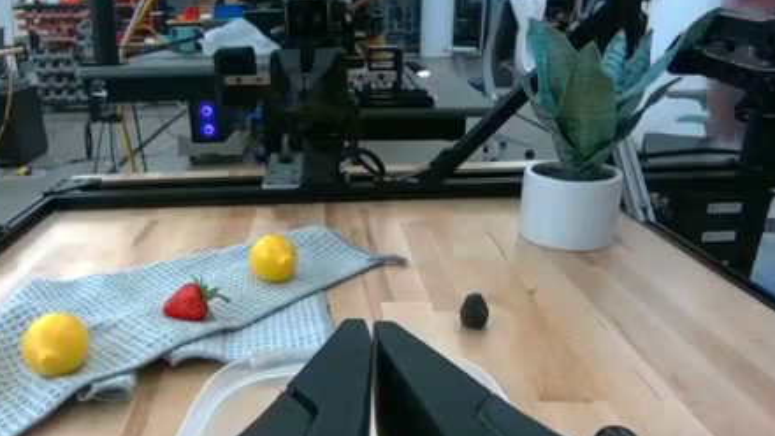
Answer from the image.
### Measuring how far the yellow toy lemon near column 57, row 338 is from the strawberry near column 185, row 308, with the tape's end hooked on the yellow toy lemon, which way does the tape run across the photo: right or left?
1) right
2) left
1

### Panning a tight window horizontally from the yellow toy lemon toward the strawberry near column 185, row 308: is that a pan to the left or right?
1) right
2) left
1

